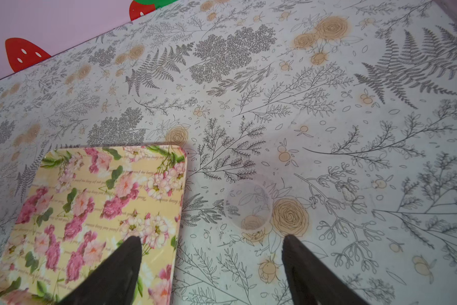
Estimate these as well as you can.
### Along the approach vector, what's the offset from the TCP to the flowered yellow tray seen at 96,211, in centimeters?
The flowered yellow tray seen at 96,211 is 12.9 centimeters ahead.

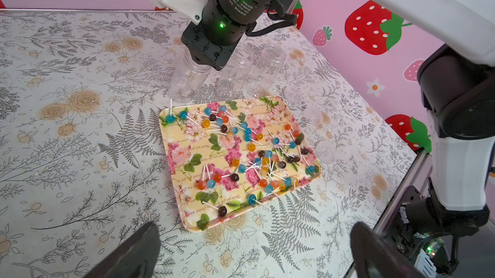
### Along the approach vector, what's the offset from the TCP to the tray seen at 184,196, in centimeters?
The tray seen at 184,196 is 16.0 centimeters ahead.

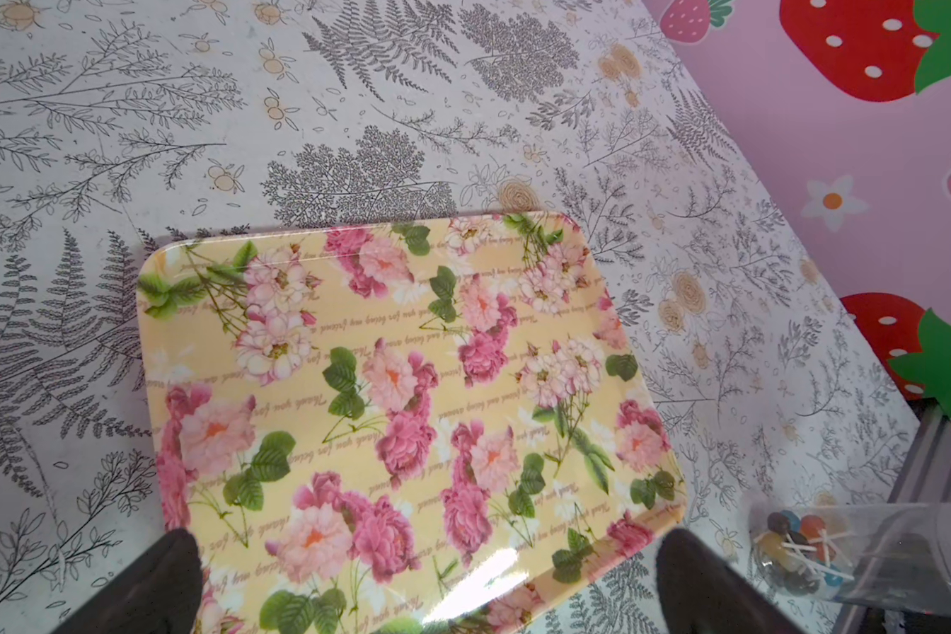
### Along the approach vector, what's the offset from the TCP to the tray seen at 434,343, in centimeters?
The tray seen at 434,343 is 17.1 centimeters ahead.

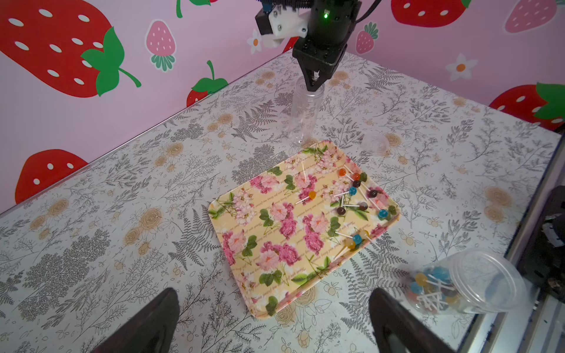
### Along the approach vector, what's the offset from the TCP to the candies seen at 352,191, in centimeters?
The candies seen at 352,191 is 25.8 centimeters ahead.

